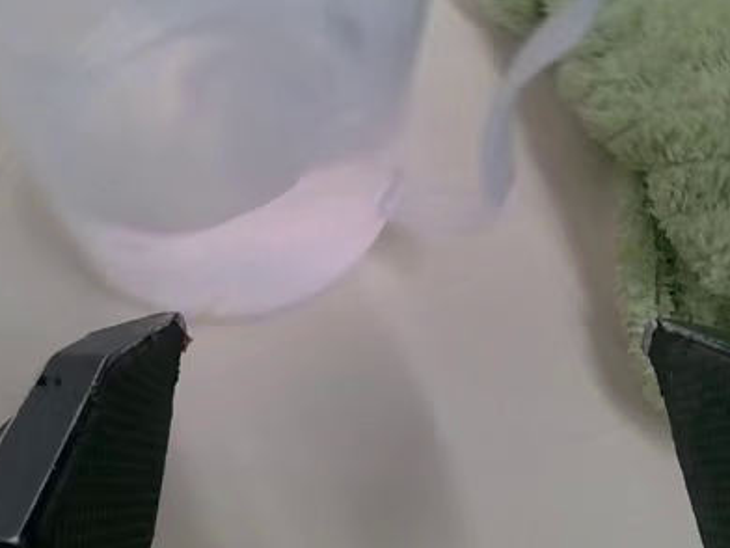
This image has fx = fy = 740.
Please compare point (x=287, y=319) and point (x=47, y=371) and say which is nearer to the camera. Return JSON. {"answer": "point (x=47, y=371)"}
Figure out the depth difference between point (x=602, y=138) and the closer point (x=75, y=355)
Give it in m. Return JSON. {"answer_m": 0.101}
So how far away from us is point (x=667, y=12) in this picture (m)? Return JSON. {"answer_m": 0.177}
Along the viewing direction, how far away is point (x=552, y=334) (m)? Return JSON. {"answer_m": 0.175}
